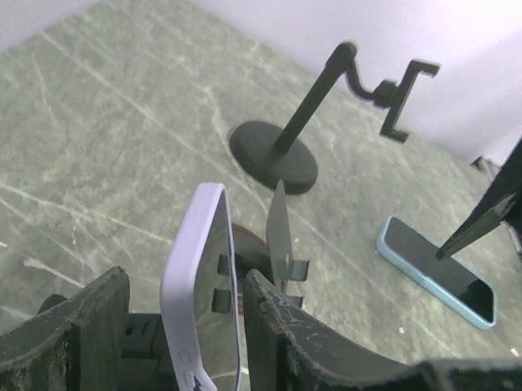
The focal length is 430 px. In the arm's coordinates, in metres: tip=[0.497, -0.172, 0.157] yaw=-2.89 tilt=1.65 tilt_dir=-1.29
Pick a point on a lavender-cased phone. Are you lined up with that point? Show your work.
Lavender-cased phone: pixel (201, 313)
Spot straight below the gripper: (185, 276)
Gap right in the image ≈ 0.010 m
Gap up in the image ≈ -0.006 m
Image right, in the arm's axes = (cos(yaw), sin(yaw)) = (cos(-2.89), sin(-2.89)) = (-0.969, -0.249)
Image up, in the arm's axes = (-sin(yaw), cos(yaw)) = (0.249, -0.969)
Move = gap right × image right + gap up × image up = 0.010 × (-0.969, -0.249) + (-0.006) × (0.249, -0.969) = (-0.011, 0.003) m
Target = tip + move = (0.497, -0.172) + (-0.011, 0.003) = (0.486, -0.169) m
Distance to move = √((-0.011)² + 0.003²) = 0.011 m
Lined up (within 0.02 m)? 0.011 < 0.02, so yes
